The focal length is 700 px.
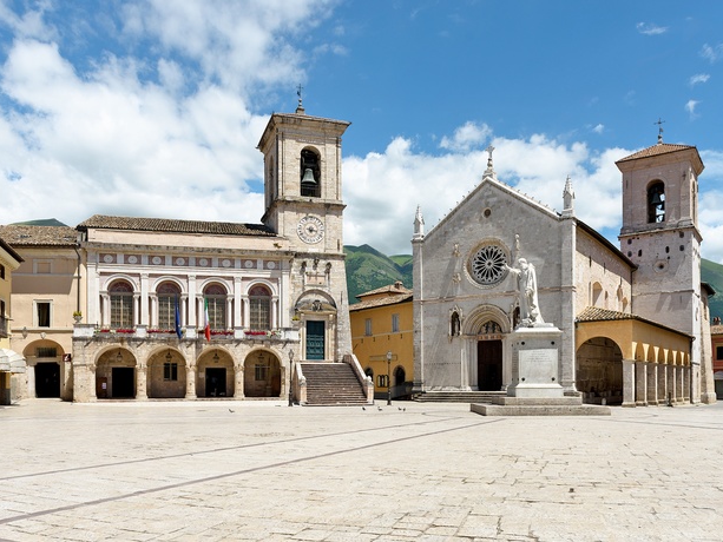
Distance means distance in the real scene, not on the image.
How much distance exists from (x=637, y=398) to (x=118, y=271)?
31095 millimetres

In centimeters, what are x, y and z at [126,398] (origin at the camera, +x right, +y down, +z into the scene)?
(-1386, 755, 4096)

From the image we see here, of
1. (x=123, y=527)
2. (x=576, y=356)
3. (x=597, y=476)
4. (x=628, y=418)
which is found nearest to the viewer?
(x=123, y=527)

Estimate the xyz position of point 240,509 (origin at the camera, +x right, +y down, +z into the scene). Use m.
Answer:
(-1.40, 2.75, 8.02)

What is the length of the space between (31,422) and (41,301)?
21.5 m

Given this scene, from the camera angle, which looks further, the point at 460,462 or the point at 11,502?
the point at 460,462

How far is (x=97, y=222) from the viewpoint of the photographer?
4379cm

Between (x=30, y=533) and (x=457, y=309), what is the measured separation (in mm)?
38352

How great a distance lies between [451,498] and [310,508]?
1.78 metres

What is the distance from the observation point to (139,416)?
88.0 feet

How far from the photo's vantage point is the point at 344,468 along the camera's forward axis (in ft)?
37.3

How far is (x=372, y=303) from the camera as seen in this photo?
5586cm

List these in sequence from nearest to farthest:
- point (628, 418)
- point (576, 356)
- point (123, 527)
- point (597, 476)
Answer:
point (123, 527), point (597, 476), point (628, 418), point (576, 356)

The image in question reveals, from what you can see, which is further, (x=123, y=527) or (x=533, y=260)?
(x=533, y=260)

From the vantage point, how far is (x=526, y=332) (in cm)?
2575

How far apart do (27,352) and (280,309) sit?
15.6 m

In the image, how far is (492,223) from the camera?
43528 millimetres

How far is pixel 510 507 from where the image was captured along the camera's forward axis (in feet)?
26.7

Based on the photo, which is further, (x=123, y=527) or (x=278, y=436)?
(x=278, y=436)

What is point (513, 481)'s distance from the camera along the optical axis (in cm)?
1000

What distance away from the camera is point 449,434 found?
17941 mm

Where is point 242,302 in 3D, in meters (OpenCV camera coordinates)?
(-7.51, 1.97, 43.86)

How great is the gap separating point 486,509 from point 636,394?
34506 millimetres
